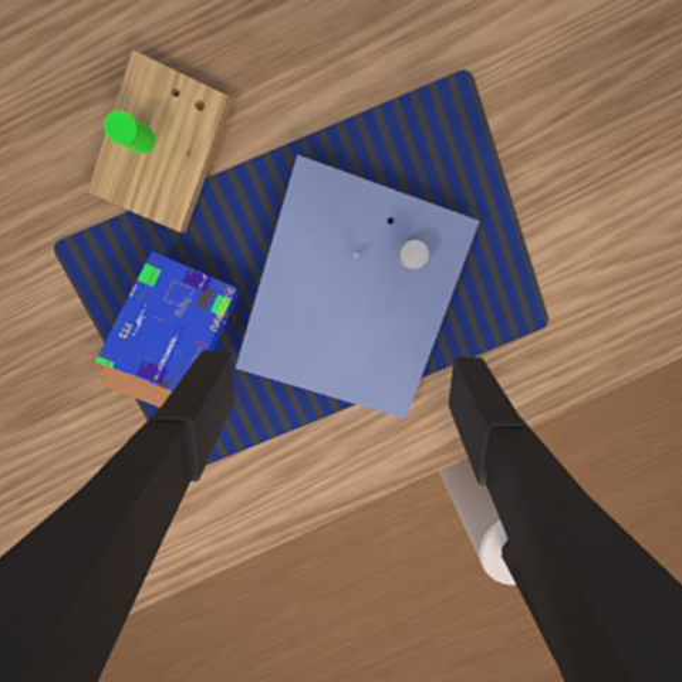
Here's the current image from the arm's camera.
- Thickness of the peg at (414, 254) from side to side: 0.9 inches
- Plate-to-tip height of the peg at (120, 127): 1.5 inches
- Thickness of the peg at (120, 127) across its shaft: 1.0 inches
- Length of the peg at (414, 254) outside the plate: 1.0 inches
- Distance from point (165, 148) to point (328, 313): 7.9 inches
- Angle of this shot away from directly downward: 12°
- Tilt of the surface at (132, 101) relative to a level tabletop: 0°
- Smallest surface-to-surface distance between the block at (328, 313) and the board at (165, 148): 2.9 inches
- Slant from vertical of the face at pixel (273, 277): 90°
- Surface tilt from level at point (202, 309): 20°
